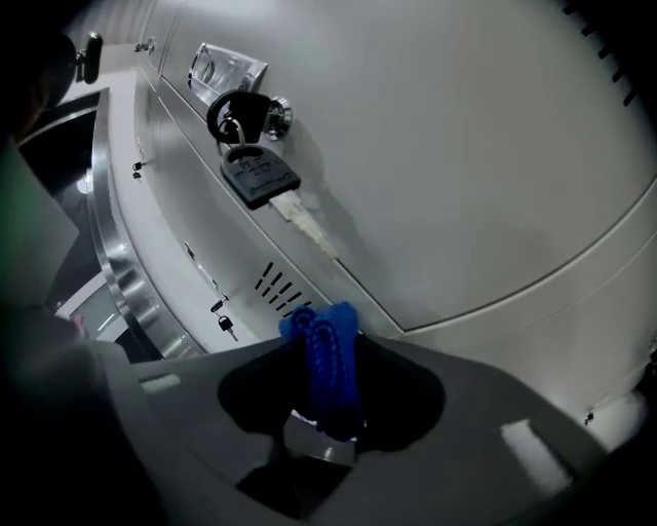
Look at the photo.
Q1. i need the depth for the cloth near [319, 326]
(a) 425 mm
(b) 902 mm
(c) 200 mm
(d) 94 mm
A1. (d)

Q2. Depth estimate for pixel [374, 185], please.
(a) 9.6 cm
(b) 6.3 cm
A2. (b)

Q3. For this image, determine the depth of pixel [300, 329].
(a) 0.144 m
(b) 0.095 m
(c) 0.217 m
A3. (b)

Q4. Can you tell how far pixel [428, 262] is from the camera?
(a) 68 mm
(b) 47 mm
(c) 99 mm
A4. (a)

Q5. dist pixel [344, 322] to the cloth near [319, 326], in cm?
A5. 1.6 cm

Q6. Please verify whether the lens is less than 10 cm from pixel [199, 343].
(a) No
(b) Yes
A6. (a)

